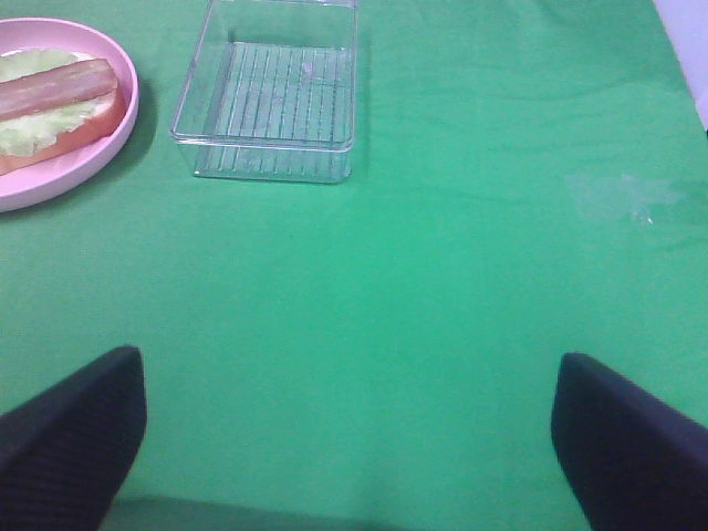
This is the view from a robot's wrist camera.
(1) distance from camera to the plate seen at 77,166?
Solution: 39.6cm
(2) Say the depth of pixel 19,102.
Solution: 42.6cm
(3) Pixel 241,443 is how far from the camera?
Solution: 32.3cm
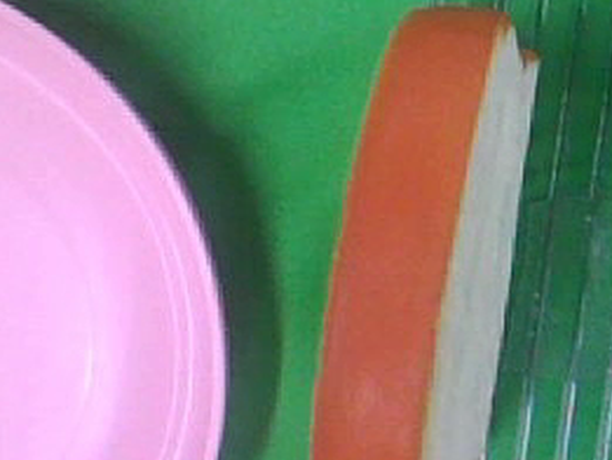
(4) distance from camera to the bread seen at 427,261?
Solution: 19.3cm
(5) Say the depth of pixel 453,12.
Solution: 21.2cm
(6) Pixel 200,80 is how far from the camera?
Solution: 33.3cm
